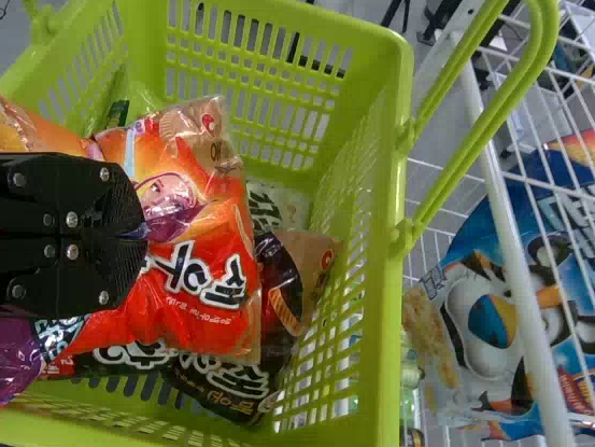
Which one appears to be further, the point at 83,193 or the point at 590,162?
the point at 590,162

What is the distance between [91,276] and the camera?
0.454ft

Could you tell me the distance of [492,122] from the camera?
17.2 centimetres

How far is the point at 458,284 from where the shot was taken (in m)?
0.47

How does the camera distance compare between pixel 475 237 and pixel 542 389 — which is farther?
pixel 475 237

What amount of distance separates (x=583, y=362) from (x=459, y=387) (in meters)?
0.12

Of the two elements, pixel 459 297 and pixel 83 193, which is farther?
pixel 459 297

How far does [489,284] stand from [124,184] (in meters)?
0.40

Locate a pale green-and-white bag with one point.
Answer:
[281, 206]

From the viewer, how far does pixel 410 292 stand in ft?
1.77

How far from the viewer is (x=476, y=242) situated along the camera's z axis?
0.47 m

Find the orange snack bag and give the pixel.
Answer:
(202, 262)

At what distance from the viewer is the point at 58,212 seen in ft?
0.40

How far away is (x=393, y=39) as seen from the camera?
1.120 feet

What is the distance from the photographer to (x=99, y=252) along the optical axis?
5.64 inches

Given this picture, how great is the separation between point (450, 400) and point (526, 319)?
0.842ft

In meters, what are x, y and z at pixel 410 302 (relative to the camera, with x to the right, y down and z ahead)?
(0.141, 0.098, 0.530)

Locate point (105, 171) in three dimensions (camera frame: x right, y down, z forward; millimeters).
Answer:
(-65, -18, 142)

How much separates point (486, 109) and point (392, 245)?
3.49 inches
